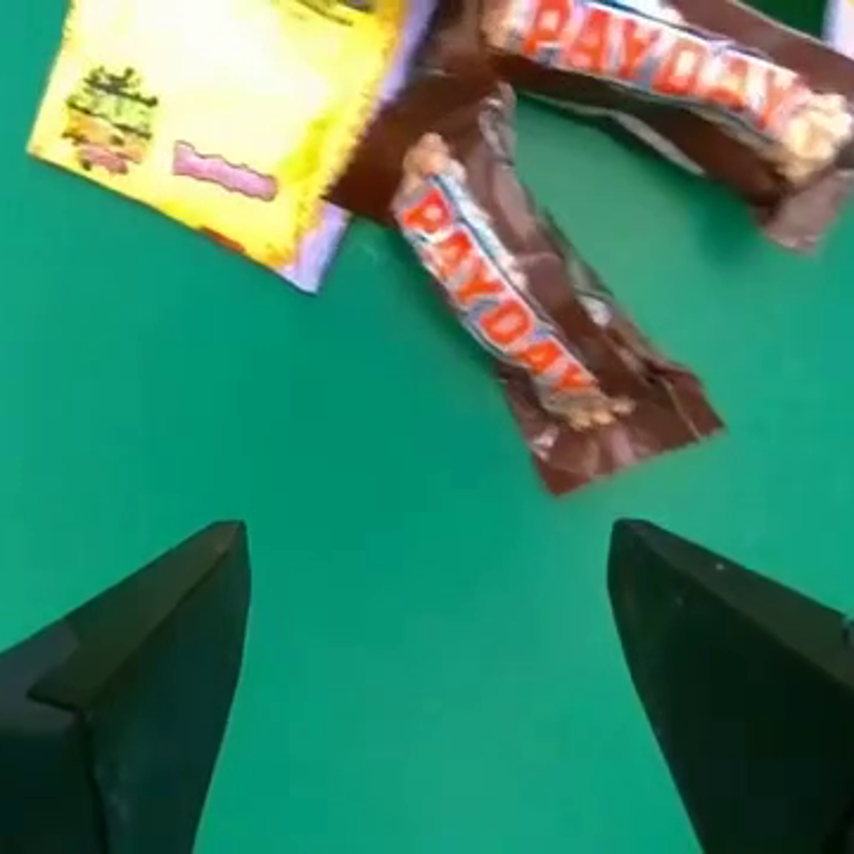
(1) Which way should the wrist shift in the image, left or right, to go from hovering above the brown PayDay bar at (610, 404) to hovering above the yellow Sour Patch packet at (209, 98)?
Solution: Left
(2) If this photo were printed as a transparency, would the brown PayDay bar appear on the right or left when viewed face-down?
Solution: Left
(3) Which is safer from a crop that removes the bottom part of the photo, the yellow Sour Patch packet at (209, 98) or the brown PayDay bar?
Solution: The yellow Sour Patch packet
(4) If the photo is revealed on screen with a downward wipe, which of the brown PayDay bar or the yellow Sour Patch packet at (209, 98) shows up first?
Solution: The yellow Sour Patch packet
